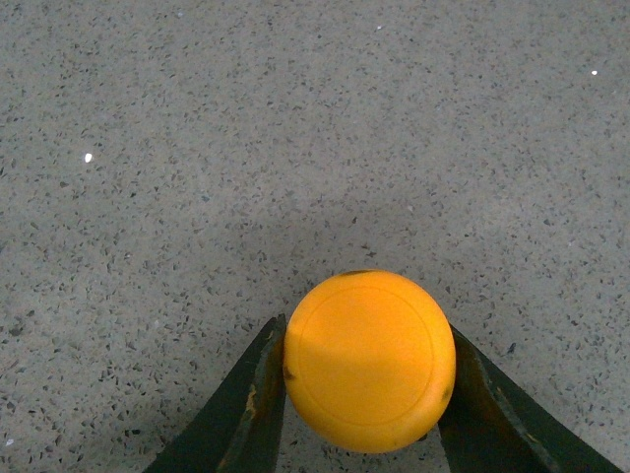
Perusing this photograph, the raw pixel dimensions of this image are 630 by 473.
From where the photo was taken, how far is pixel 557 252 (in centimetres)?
18.3

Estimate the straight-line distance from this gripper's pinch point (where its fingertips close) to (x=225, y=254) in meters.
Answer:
0.084

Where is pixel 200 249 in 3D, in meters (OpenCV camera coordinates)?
(-0.049, 0.003, 0.169)

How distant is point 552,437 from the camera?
0.208 ft

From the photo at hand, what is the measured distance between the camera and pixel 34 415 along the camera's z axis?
139 mm

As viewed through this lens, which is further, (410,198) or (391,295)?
(410,198)

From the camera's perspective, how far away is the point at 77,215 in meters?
0.169

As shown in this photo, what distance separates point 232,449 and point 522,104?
0.230 meters

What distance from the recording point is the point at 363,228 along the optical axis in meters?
0.180

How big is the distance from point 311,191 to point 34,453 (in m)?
0.145

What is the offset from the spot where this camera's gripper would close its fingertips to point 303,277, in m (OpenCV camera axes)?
(-0.014, -0.006, 0.067)

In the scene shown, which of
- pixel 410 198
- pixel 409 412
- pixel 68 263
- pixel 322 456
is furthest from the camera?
pixel 410 198

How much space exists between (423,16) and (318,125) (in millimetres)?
109

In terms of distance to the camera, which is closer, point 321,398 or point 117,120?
point 321,398

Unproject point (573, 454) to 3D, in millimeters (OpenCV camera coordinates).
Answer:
(40, 33, 60)

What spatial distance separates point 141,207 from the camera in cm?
17.3

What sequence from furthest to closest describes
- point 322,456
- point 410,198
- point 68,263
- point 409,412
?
point 410,198 → point 68,263 → point 322,456 → point 409,412

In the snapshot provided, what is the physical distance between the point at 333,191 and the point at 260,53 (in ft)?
0.306

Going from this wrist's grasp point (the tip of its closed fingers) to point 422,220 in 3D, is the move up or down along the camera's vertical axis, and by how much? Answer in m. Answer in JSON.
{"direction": "up", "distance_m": 0.032}

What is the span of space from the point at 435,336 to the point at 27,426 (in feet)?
0.478

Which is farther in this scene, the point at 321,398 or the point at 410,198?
the point at 410,198

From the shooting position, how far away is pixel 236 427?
0.064m

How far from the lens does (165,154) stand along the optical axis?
18.5 centimetres

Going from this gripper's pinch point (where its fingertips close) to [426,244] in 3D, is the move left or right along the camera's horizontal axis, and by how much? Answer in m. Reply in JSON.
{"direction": "right", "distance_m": 0.042}

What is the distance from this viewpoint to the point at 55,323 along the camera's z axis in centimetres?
15.1

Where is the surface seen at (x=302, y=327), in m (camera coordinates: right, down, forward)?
(-0.003, 0.019, 0.086)

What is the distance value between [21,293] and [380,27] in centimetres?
22.8
